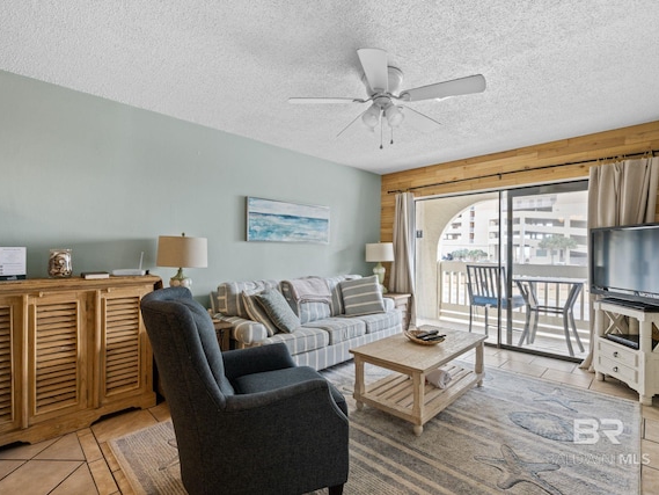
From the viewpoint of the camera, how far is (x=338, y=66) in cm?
223

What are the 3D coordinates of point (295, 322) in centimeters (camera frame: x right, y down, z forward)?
(-33, 73, 321)

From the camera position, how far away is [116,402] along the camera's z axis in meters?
2.38

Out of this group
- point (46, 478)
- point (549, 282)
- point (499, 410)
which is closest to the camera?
point (46, 478)

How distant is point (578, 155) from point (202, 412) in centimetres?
435

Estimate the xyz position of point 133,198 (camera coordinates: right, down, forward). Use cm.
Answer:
(-177, -44, 292)

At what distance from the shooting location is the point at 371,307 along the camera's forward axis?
13.2 feet

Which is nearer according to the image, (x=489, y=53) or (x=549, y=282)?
(x=489, y=53)

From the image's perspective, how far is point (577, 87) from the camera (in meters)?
2.59

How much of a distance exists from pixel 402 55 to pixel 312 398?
208 centimetres

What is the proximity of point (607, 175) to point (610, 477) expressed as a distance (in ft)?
9.22

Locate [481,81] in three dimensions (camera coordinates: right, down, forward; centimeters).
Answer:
(87, -95, 193)

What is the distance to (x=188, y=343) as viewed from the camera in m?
1.26

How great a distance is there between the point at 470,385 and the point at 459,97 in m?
2.39

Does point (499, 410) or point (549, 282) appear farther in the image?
point (549, 282)

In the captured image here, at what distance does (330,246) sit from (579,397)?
122 inches

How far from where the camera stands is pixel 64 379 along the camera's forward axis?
216 centimetres

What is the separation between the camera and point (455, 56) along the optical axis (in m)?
2.16

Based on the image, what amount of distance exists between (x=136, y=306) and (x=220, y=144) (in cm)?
189

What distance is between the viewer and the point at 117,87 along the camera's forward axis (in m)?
2.54

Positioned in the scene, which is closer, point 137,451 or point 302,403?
point 302,403

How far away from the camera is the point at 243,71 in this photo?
2302 mm

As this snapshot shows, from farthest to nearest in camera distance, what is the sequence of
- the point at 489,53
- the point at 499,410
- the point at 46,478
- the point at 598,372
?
the point at 598,372, the point at 499,410, the point at 489,53, the point at 46,478
